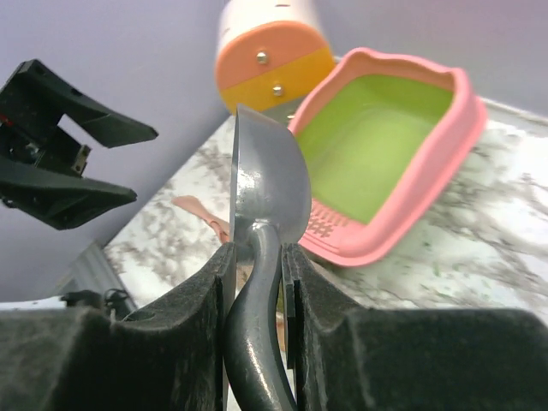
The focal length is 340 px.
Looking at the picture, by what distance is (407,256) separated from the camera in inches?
20.98

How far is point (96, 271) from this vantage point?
0.81 meters

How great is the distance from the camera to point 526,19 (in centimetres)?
46.9

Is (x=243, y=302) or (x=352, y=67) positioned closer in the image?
(x=243, y=302)

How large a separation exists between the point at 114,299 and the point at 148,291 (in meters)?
0.09

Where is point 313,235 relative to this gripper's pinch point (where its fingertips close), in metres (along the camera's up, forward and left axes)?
(-0.025, 0.360, -0.064)

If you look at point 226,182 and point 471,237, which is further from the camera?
point 226,182

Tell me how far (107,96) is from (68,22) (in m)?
0.14

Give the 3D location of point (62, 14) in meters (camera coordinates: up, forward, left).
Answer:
(0.344, 0.594, 0.379)

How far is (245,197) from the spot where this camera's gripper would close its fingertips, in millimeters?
26

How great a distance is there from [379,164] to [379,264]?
193mm

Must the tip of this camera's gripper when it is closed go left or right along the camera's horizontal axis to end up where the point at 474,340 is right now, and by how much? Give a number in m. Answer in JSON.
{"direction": "right", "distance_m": 0.026}

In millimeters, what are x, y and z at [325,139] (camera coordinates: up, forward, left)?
(139, 692, -103)

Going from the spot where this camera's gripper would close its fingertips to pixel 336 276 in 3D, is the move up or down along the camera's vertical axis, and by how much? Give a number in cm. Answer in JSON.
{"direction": "down", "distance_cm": 9.8}

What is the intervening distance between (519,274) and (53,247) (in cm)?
93.2

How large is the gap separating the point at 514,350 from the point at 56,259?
3.181 feet

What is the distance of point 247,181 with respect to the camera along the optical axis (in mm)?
160

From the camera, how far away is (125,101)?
0.73 meters

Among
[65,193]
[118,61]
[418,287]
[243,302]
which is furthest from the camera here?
[118,61]

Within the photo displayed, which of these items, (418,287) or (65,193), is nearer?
(65,193)

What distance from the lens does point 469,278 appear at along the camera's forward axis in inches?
18.98

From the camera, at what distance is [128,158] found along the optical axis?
804 millimetres

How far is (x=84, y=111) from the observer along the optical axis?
0.32 meters

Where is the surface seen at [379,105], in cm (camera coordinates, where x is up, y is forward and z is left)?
(20.6, 68.5, -21.2)

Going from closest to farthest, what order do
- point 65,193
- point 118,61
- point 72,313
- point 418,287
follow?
point 72,313 < point 65,193 < point 418,287 < point 118,61

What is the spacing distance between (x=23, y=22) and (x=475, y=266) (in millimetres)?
828

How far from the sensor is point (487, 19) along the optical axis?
506mm
